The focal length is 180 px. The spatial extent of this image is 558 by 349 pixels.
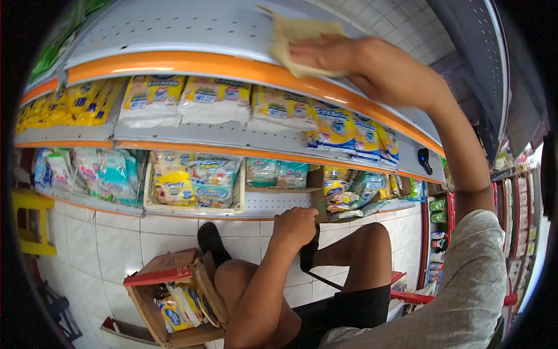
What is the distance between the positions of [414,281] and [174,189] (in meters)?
2.426

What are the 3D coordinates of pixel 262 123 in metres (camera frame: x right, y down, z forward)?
(-0.047, -0.116, 0.386)

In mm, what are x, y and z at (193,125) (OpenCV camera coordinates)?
(-191, -106, 338)

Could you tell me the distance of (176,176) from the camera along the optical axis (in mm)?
466

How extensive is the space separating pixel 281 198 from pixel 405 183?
86.4cm

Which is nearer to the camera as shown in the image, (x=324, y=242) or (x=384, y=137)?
(x=384, y=137)

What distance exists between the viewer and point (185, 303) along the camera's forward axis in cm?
39.4

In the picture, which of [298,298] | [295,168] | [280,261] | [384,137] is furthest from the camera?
[298,298]

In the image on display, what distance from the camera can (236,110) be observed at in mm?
334

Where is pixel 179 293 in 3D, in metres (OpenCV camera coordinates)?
(-0.331, 0.375, 0.402)

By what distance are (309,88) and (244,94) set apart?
7.04 inches

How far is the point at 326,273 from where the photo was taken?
0.923 m

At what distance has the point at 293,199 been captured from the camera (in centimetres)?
75.5

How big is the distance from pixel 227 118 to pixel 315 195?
518 millimetres

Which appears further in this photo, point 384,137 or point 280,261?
point 384,137

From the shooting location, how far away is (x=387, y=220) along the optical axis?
1.282 meters

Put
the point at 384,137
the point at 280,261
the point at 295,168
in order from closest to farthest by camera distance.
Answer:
1. the point at 280,261
2. the point at 384,137
3. the point at 295,168

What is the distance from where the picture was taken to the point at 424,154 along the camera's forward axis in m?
0.721

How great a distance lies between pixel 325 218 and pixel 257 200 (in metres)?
0.283

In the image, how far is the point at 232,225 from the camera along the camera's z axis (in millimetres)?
1271

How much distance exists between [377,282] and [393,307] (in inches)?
28.30

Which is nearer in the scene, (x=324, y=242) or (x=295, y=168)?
(x=295, y=168)

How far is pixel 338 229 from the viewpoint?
1.030 metres
